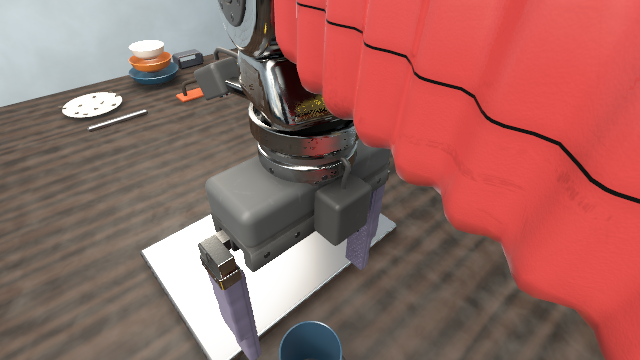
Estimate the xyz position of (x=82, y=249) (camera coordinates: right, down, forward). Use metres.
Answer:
(-0.486, 0.142, 0.691)

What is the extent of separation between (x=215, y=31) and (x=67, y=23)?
1.077 m

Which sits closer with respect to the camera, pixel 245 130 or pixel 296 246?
pixel 296 246

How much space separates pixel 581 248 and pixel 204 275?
644 mm

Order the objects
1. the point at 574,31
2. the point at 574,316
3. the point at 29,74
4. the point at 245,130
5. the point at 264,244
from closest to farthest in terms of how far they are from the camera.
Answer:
the point at 574,31 → the point at 264,244 → the point at 574,316 → the point at 245,130 → the point at 29,74

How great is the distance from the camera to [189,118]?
1106 millimetres

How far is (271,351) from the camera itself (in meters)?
0.541

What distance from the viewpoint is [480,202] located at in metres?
0.068

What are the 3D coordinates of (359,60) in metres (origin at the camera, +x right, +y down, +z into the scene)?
(0.011, -0.032, 0.091)

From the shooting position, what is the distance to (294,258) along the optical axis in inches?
25.73

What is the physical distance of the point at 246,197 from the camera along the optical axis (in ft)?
0.619

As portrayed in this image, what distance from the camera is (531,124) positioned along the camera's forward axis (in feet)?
0.179

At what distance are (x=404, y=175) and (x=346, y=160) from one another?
0.109 metres

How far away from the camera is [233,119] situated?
1106 mm

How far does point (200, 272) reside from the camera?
62.6 centimetres

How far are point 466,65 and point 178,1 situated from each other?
3.137m

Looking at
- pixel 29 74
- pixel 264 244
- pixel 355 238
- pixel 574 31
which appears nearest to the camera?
pixel 574 31

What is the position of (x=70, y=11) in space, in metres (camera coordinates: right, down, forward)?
(-1.649, -1.114, 2.230)

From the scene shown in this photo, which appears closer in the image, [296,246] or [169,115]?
[296,246]

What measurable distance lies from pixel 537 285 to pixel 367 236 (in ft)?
0.890

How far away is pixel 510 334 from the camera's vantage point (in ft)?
1.865

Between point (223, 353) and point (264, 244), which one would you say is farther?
point (223, 353)

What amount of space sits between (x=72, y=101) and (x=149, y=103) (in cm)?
25.4
